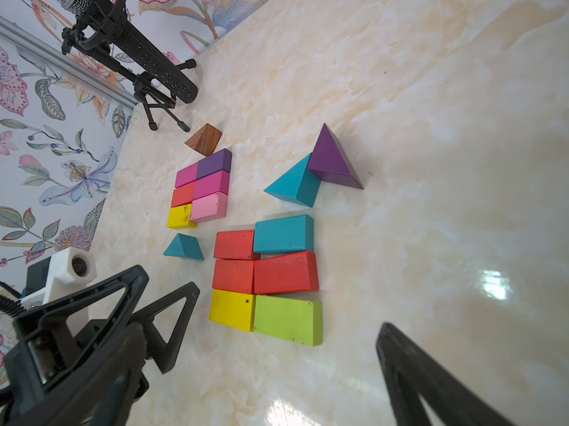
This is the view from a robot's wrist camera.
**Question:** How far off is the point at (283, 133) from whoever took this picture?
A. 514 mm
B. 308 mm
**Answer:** B. 308 mm

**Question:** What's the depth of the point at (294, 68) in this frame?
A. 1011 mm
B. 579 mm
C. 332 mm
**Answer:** C. 332 mm

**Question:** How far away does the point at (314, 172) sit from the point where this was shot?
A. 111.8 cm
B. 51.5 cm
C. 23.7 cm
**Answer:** C. 23.7 cm

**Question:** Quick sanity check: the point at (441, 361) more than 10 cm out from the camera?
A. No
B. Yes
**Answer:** B. Yes

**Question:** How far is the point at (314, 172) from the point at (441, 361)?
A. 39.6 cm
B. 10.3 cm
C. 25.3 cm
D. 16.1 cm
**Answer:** D. 16.1 cm

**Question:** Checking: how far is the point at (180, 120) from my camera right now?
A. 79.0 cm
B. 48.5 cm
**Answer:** B. 48.5 cm

